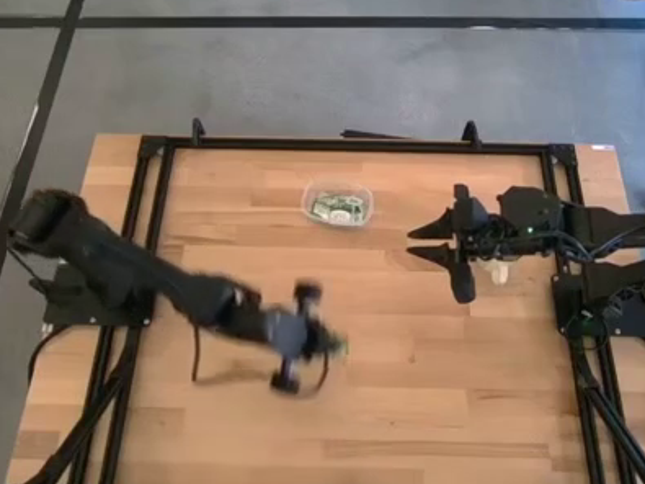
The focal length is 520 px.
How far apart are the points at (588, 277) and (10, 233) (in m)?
0.91
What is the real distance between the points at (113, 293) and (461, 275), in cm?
58.5
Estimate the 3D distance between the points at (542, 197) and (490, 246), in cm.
11.4
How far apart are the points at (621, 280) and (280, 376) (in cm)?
59.4
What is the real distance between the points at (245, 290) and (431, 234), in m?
0.30
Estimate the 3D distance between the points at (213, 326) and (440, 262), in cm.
35.2
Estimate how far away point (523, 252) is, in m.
0.76
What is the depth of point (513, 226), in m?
0.70
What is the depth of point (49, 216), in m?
0.69
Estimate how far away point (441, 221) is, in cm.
81.1
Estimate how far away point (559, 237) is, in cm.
71.6
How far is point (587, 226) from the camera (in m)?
0.72
